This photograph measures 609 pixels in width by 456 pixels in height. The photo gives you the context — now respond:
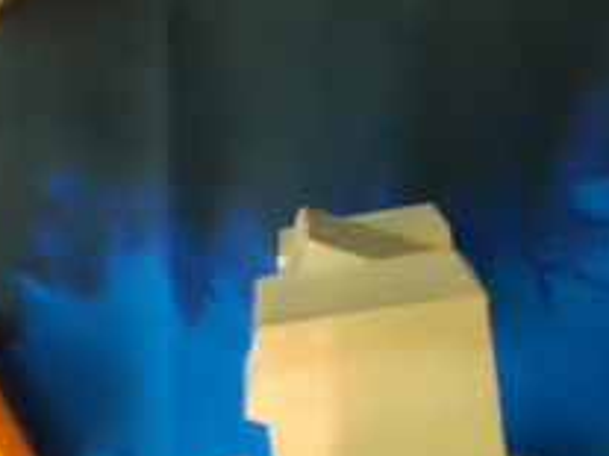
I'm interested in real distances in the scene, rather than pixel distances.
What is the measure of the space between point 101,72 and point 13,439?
0.463ft

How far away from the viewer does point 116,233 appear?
0.515 m

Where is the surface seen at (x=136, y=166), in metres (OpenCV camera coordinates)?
(-0.064, -0.024, 0.510)

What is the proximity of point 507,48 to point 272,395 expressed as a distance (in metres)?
0.213

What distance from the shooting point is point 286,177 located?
1.680 ft

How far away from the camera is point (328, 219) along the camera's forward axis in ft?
1.471

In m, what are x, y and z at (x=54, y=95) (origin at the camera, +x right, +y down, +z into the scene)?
(-0.095, -0.050, 0.505)

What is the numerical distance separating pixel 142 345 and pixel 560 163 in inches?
7.00

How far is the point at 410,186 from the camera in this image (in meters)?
0.513

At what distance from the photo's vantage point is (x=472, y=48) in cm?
50.4

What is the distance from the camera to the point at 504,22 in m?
0.503

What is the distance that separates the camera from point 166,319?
52.1 centimetres

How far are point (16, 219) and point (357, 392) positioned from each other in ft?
0.704

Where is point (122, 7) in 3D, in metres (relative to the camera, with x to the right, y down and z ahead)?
(-0.068, -0.083, 0.499)

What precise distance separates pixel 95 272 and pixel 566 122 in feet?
0.626

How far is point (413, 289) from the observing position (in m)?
0.355

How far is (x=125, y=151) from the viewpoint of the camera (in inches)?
20.04

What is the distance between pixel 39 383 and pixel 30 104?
0.363 feet
